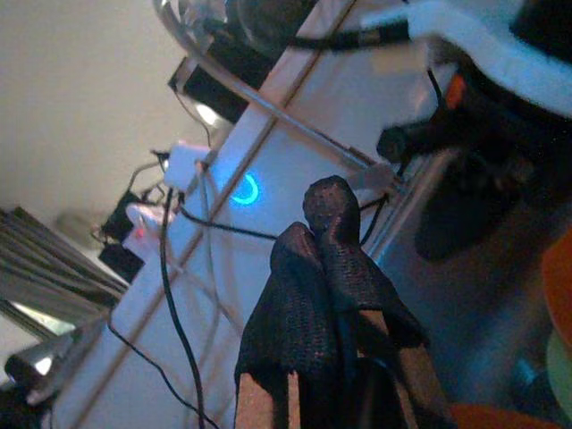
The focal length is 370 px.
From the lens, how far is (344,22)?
1.585 ft

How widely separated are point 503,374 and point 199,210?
1.312ft

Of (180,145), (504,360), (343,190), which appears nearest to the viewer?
(343,190)

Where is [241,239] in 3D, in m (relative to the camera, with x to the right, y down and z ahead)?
(-0.069, 0.036, 0.521)

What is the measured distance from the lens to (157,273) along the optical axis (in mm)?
488

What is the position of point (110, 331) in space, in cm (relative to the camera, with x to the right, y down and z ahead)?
(-24.2, 15.6, 48.5)

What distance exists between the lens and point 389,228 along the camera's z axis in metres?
0.44

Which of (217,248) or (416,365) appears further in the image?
(217,248)

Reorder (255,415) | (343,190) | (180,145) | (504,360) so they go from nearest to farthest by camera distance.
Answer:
(255,415), (343,190), (504,360), (180,145)

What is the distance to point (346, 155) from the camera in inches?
18.41

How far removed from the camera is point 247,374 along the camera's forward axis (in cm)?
6.0

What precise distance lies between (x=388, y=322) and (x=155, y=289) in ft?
1.56

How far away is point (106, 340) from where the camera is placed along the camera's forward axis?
485 millimetres

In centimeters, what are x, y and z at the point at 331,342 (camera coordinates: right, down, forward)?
(0.7, 2.1, 5.9)

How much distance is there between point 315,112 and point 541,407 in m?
0.43

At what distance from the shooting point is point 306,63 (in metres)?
0.50

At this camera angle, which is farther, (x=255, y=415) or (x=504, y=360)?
(x=504, y=360)

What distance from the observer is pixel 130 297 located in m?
0.49

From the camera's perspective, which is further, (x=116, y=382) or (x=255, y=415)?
(x=116, y=382)

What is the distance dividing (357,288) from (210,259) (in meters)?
0.47

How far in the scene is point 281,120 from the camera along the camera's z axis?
474mm

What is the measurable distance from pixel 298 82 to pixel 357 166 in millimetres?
149

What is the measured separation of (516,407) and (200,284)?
1.286ft
